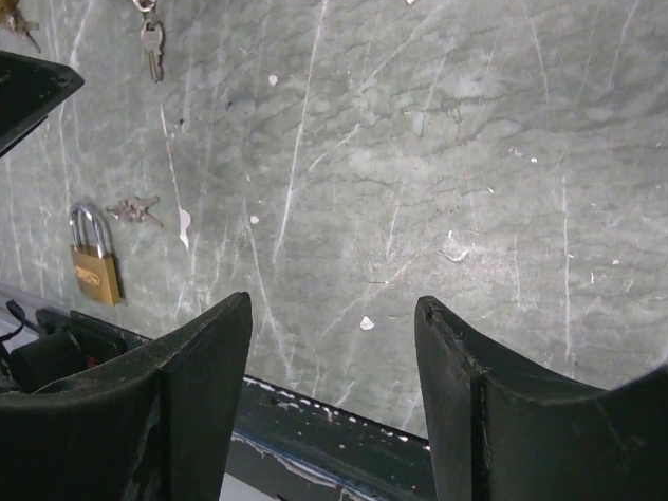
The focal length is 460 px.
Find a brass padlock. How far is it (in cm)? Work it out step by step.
Location: (92, 260)
Edges: (80, 202), (102, 301)
Apparent span = sqrt((102 - 80)**2 + (301 - 202)**2) = 101 px
Real span ~ 10.1 cm
Depth = focal length * real span / apparent span = 460 * 10.1 / 101 = 46.0 cm
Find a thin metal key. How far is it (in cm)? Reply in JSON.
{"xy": [151, 30], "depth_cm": 32.6}
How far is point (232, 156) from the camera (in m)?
0.32
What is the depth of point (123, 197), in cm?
41.0
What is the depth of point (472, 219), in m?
0.23
